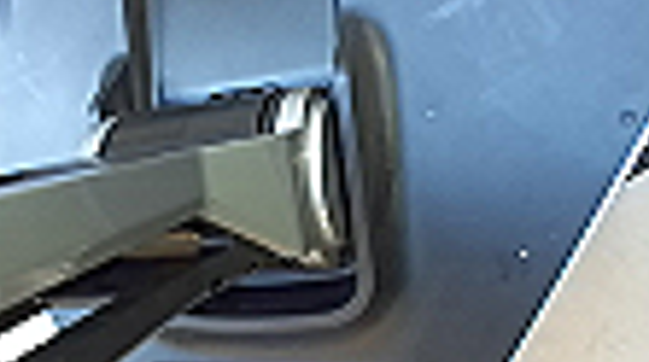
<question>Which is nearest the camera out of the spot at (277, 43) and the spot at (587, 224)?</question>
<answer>the spot at (587, 224)</answer>
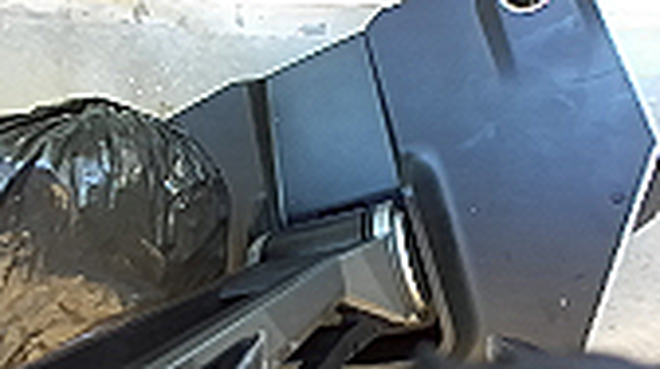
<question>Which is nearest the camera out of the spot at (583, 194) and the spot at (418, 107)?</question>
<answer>the spot at (583, 194)</answer>
